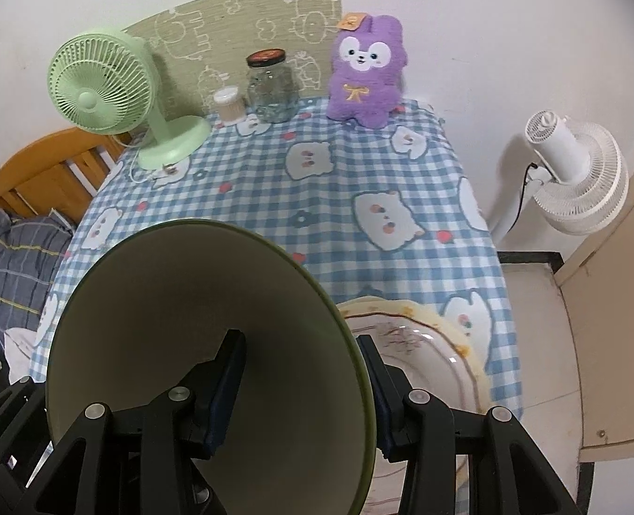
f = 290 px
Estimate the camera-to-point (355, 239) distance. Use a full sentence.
The distance between the lens and point (355, 239) is 355 millimeters.
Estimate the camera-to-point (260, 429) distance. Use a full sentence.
The distance between the lens and point (260, 429) is 108 millimeters.
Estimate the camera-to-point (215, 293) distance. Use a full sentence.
The distance between the lens and point (215, 293) is 109 millimeters.
